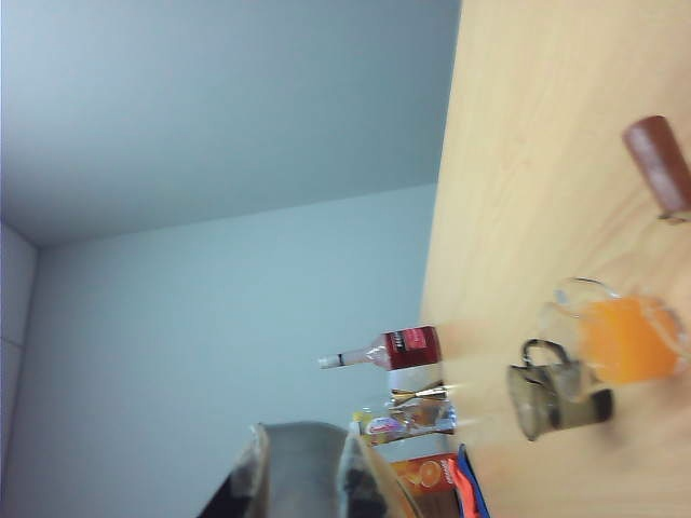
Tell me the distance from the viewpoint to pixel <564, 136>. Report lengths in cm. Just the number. 37.3
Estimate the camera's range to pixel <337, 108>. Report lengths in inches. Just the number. 86.6
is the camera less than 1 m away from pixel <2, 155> no
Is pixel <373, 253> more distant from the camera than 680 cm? no
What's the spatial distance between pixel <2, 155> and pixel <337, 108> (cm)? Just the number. 151.6
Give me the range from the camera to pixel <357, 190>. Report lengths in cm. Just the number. 281.3
